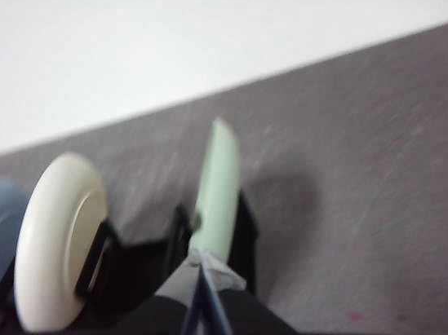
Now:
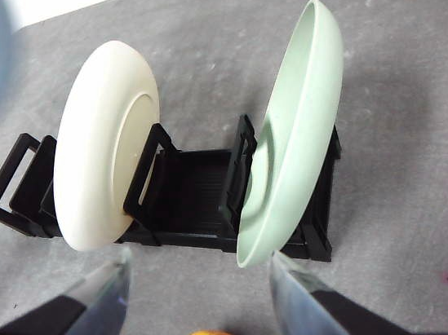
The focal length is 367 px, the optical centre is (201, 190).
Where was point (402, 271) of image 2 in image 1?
[319, 317]
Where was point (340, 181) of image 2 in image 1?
[263, 255]
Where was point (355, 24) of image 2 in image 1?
[259, 145]
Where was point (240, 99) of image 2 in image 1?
[176, 202]
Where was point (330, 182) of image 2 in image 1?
[254, 256]
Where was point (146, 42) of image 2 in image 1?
[93, 167]
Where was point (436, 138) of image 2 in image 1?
[327, 215]
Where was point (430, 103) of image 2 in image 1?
[319, 192]
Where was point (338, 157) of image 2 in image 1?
[257, 236]
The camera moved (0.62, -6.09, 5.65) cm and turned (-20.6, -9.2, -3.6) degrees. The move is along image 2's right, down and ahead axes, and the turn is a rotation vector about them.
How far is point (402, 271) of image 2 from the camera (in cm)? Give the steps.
Match in image 1: (319, 317)
Lens distortion: small
With the camera's turn undone = (319, 317) rotated by (20.6, 9.2, 3.6) degrees = (375, 193)
Disparity in y = 193 - 271 = -78 px
Pixels from centre = 193 - 190 = 3 px
Depth = (focal length * move down - pixels from centre * move ahead) / disparity = (367 * (-6.09) - 3 * 5.65) / (-78) = (-2235.03 - 16.95) / (-78) = -2251.98 / (-78) = 28.9 cm
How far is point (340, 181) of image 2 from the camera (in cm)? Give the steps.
Match in image 1: (263, 255)
Lens distortion: small
With the camera's turn undone = (263, 255) rotated by (20.6, 9.2, 3.6) degrees = (326, 127)
Disparity in y = 127 - 181 = -54 px
Pixels from centre = 127 - 190 = -63 px
Depth = (focal length * move down - pixels from centre * move ahead) / disparity = (367 * (-6.09) - (-63) * 5.65) / (-54) = (-2235.03 - (-355.95)) / (-54) = -1879.08 / (-54) = 34.8 cm
